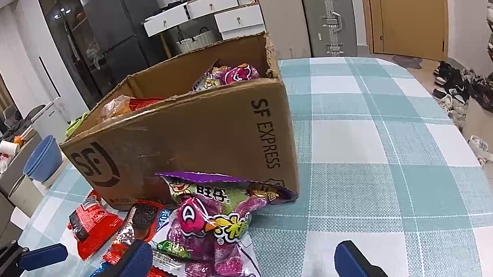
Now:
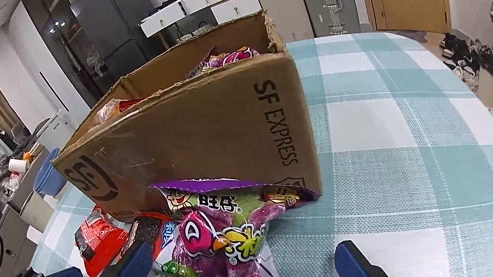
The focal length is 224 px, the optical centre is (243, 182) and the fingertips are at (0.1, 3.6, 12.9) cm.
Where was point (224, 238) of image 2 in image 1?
[214, 221]
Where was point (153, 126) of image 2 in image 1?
[164, 123]
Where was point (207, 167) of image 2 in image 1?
[202, 164]
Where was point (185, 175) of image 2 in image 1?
[184, 168]
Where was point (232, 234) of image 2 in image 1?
[221, 220]
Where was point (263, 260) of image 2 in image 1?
[245, 246]
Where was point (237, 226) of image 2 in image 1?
[226, 214]
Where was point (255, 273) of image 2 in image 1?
[237, 257]
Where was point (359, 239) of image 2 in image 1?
[329, 236]
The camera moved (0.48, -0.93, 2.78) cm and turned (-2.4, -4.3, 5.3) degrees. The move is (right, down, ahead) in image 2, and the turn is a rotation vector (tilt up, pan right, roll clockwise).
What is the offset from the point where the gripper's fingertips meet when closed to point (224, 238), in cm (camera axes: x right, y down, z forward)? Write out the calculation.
In image 1: (214, 221)
Lens distortion: small
Corrected for the turn = (214, 221) rotated by (2.4, 4.3, -5.3) degrees = (234, 213)
Parallax in y = 213 − 238 = -25 px
Pixels from centre = 213 − 182 = 31 px
Depth = (focal length × move down − pixels from centre × move ahead) ÷ parallax = (224 × (-0.93) − 31 × 2.78) ÷ (-25) = (-208.32 − 86.18) ÷ (-25) = -294.5 ÷ (-25) = 11.8 cm
Right of the camera = (x − centre x) × depth ÷ focal length = (224 − 243) × 11.8 ÷ 224 = -1.0 cm
Down from the camera = (y − centre y) × depth ÷ focal length = (238 − 182) × 11.8 ÷ 224 = 3.0 cm
From the fingertips = (right, down, depth) − fingertips = (-1.0, 3.0, 11.8) − (0.1, 3.6, 12.9) = (-1.1, -0.6, -1.1) cm
Is that point where the fingertips would close? yes
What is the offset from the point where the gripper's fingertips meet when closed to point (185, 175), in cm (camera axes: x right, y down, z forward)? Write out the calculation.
In image 1: (184, 168)
Lens distortion: small
Corrected for the turn = (184, 168) rotated by (2.4, 4.3, -5.3) degrees = (200, 164)
Parallax in x = 200 − 185 = 15 px
Pixels from centre = 200 − 243 = -43 px
Depth = (focal length × move right − pixels from centre × move ahead) ÷ parallax = (224 × 0.48 − (-43) × 2.78) ÷ 15 = (107.52 − (-119.54)) ÷ 15 = 227.06 ÷ 15 = 15.1 cm
Right of the camera ≈ -4.1 cm
Down from the camera ≈ -0.4 cm
From the fingertips = (right, down, depth) − fingertips = (-4.1, -0.4, 15.1) − (0.1, 3.6, 12.9) = (-4.2, -4.0, 2.2) cm
Is that point where the fingertips would close? no
